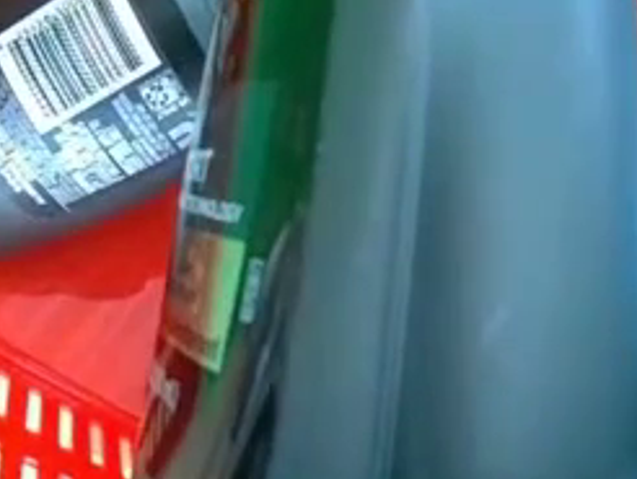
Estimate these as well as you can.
Taking depth into account, the white barcode label @ column 76, row 47 and the dark bottle @ column 29, row 130 are 1.5 centimeters apart.
A grasp on the white barcode label requires a jaw opening of about 1.5 centimeters.
The distance between the lens and the dark bottle @ column 29, row 130 is 12.8 centimeters.
Seen from the camera, the white barcode label lies at a depth of 12.1 centimeters.
